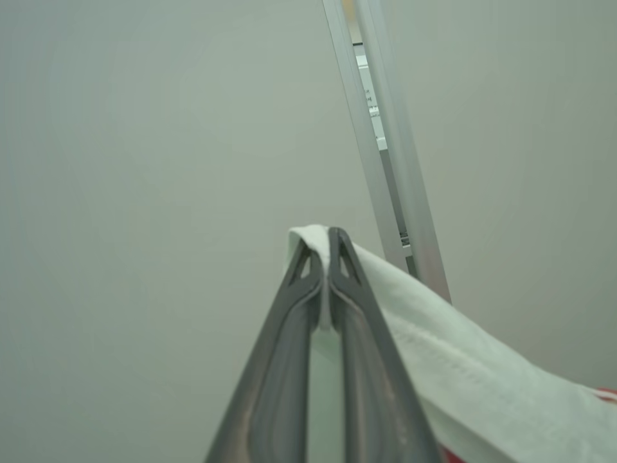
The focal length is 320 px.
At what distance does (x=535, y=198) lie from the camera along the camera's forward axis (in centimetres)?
45.9

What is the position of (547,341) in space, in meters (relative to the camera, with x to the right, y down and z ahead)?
(0.359, 0.165, 0.454)

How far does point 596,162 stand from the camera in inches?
18.85

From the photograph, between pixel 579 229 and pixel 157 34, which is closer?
pixel 157 34

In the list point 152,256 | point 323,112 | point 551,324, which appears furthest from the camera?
point 551,324

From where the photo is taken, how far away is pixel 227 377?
1.272ft

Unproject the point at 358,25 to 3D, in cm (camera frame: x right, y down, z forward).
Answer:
(7.2, -29.2, 42.5)

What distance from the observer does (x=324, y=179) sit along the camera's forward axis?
1.344 feet

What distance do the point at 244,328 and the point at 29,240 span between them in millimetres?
265

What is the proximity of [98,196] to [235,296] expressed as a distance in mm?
199

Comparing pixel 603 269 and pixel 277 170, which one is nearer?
pixel 277 170

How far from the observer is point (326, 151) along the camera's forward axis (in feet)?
1.349

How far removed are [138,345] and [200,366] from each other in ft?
0.249

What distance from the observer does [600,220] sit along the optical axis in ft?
1.557

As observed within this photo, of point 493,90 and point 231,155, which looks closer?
point 231,155

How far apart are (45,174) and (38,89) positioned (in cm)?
10.2

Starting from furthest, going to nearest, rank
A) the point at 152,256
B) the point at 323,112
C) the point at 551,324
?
the point at 551,324, the point at 323,112, the point at 152,256

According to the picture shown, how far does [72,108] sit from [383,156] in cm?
38.9

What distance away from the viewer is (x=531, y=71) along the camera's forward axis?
469 mm

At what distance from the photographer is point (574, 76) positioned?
48.1cm

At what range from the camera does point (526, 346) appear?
45.0cm

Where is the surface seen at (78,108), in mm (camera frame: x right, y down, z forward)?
(-270, -145, 358)

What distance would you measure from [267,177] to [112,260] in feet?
0.676
